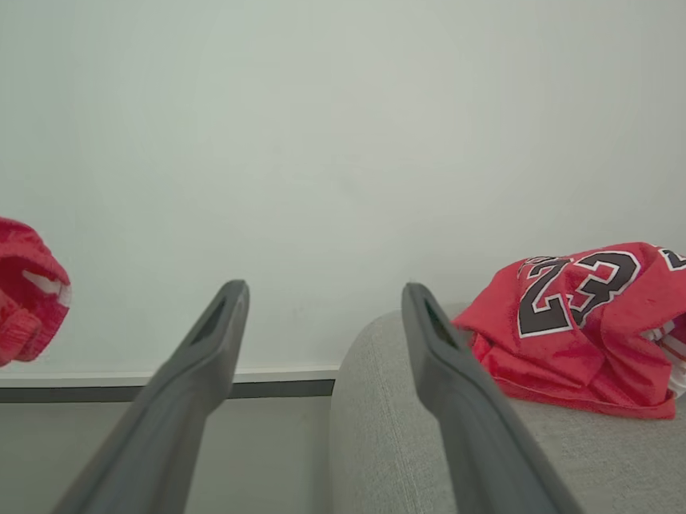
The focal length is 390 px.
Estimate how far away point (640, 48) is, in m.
0.568
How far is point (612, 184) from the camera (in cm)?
65.5
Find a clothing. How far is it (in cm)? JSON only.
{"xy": [613, 328], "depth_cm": 26.1}
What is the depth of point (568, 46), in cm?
56.5
